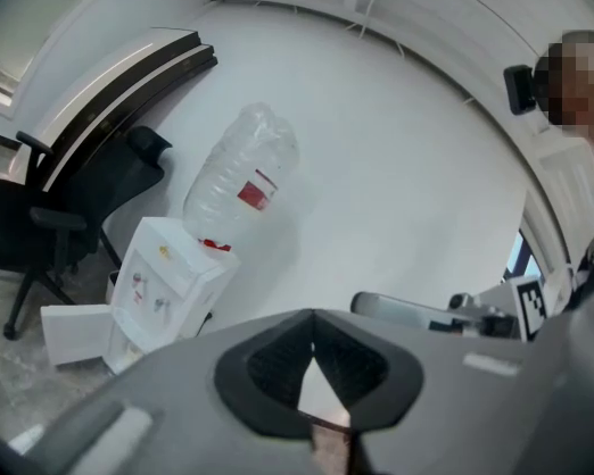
Operator: The dispenser at column 161, row 285 is how far from the camera? No need to be exact.
Robot: I'd say 0.45 metres.
Operator: Kindly provide the distance between point column 403, row 133 and the dispenser at column 161, row 285. No need to be exact.
Robot: About 1.38 metres, straight-line.
Operator: Depth to point column 326, row 196, please. No need to be exact.
Robot: That's 0.86 metres.
Operator: Point column 427, row 176 closer than 0.48 metres to the lens?
Robot: Nope
